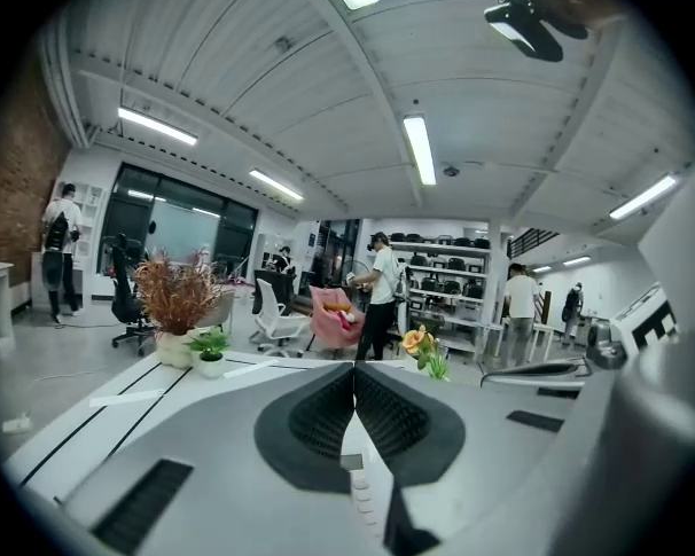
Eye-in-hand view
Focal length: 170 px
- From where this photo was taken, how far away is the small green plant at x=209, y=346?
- 30 centimetres
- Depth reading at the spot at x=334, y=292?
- 252 centimetres
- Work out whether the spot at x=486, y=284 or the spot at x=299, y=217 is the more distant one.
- the spot at x=299, y=217
